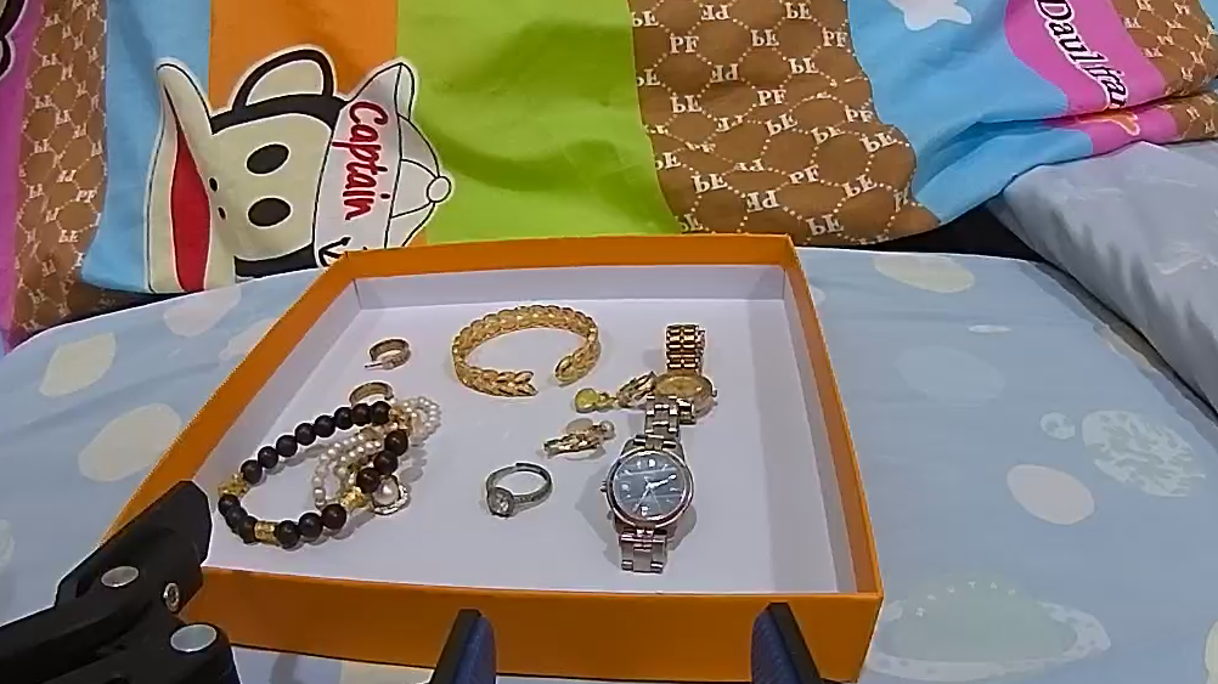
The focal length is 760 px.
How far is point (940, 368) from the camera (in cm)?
27.5
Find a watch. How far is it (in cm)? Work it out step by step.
Location: (647, 486)
Endpoints: (610, 467), (691, 502)
Span in the image = sqrt((691 - 610)^2 + (502 - 467)^2) = 88 px
Actual span ≈ 2.5 cm
Depth = focal length * actual span / span in the image = 760 * 2.5 / 88 = 21.6 cm
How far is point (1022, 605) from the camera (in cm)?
18.0
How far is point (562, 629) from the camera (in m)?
0.163
